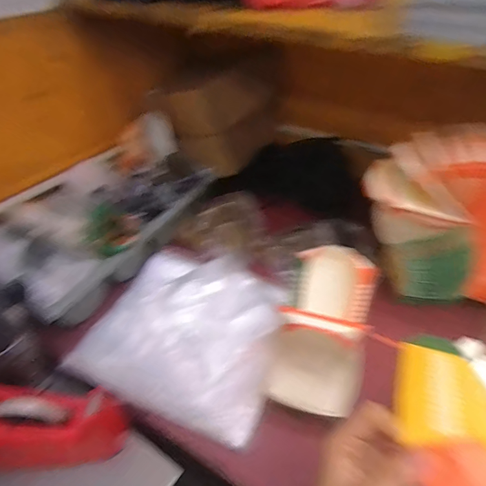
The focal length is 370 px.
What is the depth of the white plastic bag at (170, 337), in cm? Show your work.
Opposite edges: (74, 347), (257, 425)
Real size ≈ 34.0 cm
Apparent size = √((257 - 74)² + (425 - 347)²) = 199 px
Distance = focal length · real size / apparent size = 370 · 34.0 / 199 = 63.2 cm
